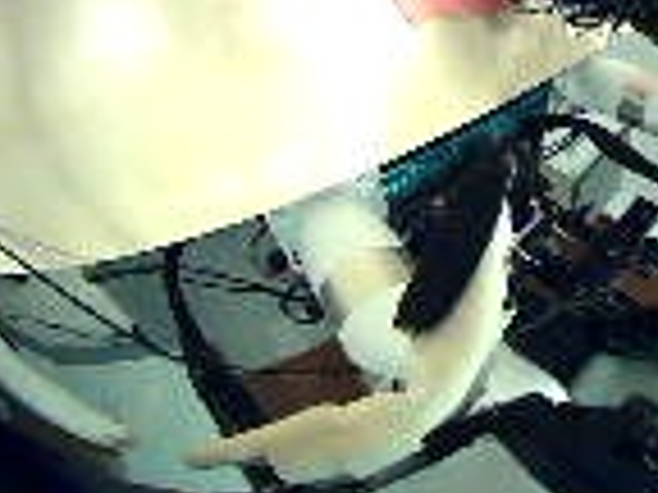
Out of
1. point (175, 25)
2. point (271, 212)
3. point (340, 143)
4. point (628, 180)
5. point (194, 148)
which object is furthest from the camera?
point (628, 180)

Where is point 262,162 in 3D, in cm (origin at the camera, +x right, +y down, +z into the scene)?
(-5.8, -6.8, 32.0)

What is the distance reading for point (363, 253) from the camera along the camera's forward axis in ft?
1.08

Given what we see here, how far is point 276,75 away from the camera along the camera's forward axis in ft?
0.86

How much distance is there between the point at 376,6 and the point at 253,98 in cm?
12.6

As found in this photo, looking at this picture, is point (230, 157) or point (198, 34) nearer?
point (198, 34)

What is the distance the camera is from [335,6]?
23.0 centimetres

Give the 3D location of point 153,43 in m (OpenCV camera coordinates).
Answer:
(-0.132, -0.114, 0.220)

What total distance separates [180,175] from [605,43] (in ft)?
2.02

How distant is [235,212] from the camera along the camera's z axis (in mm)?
352

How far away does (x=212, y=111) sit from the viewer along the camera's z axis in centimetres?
27.1

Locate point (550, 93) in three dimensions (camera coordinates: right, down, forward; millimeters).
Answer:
(358, -214, 468)

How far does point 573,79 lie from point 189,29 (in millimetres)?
534

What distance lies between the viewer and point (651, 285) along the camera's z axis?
1.42 meters

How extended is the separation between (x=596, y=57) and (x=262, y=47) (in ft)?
1.65

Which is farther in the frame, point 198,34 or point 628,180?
point 628,180

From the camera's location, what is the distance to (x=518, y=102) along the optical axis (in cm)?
45.1

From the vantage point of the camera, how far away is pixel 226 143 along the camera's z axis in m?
0.30

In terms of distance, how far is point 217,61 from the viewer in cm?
24.1

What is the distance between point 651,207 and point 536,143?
0.26 m

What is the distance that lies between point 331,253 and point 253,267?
295 millimetres

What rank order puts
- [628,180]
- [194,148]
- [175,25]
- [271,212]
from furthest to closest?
[628,180] > [271,212] > [194,148] > [175,25]

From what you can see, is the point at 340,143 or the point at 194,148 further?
the point at 340,143
